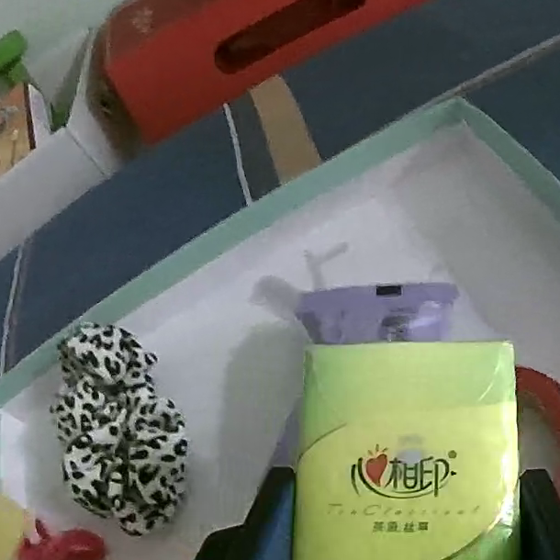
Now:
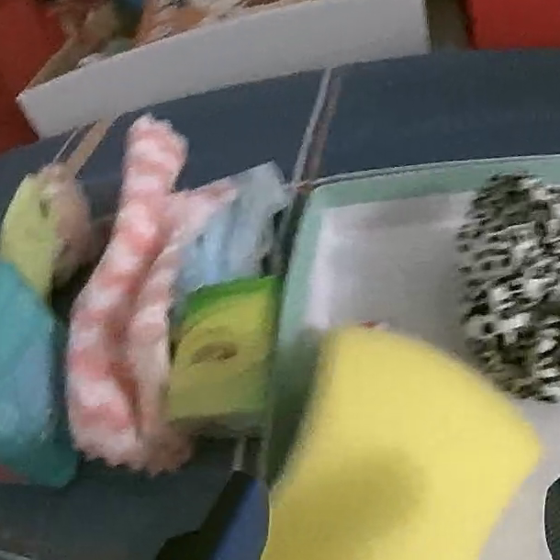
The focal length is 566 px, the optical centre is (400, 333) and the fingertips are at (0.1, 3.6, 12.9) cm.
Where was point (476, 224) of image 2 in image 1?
[67, 388]
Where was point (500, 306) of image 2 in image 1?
[82, 464]
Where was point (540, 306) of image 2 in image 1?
[116, 449]
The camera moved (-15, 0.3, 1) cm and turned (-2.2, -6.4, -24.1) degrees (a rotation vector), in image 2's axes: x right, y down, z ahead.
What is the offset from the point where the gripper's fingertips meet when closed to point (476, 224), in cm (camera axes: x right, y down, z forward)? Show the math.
Same point in image 1: (67, 388)
Lens distortion: too large to triangulate
Estimated depth ≈ 22.3 cm
Right of the camera = (x − centre x) × depth ÷ focal length = (476 − 400) × 22.3 ÷ 566 = 3.0 cm
Down from the camera = (y − centre y) × depth ÷ focal length = (224 − 333) × 22.3 ÷ 566 = -4.3 cm
From the fingertips = (right, down, depth) − fingertips = (3.0, -4.3, 22.3) − (0.1, 3.6, 12.9) = (2.9, -7.9, 9.4) cm
Between the fingers? no
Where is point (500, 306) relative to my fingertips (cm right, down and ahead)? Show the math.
Same point in image 1: (82, 464)
Lens distortion: too large to triangulate
Estimated depth ≈ 19.6 cm
Right of the camera = (x − centre x) × depth ÷ focal length = (500 − 400) × 19.6 ÷ 566 = 3.5 cm
Down from the camera = (y − centre y) × depth ÷ focal length = (306 − 333) × 19.6 ÷ 566 = -0.9 cm
From the fingertips = (right, down, depth) − fingertips = (3.5, -0.9, 19.6) − (0.1, 3.6, 12.9) = (3.4, -4.5, 6.7) cm
Between the fingers? no
